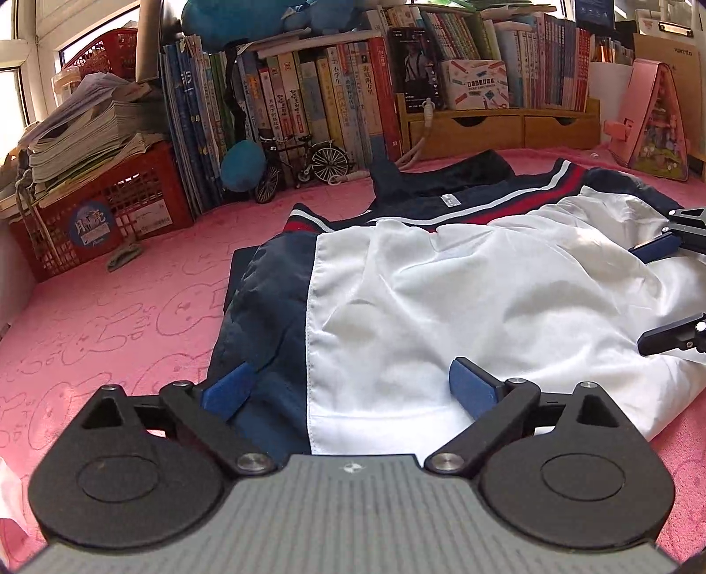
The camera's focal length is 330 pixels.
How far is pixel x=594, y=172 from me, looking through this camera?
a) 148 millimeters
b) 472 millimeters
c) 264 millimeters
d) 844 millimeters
c) 264 millimeters

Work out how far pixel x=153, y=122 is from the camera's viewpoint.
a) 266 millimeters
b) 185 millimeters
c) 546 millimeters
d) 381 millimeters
d) 381 millimeters

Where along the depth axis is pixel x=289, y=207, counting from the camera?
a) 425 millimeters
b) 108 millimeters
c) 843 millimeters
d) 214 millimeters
a) 425 millimeters

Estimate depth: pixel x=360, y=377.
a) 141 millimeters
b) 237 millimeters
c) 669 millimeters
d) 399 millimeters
a) 141 millimeters

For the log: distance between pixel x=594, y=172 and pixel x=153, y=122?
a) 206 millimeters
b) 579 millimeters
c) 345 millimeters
b) 579 millimeters

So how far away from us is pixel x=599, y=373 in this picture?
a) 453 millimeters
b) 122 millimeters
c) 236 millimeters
b) 122 millimeters

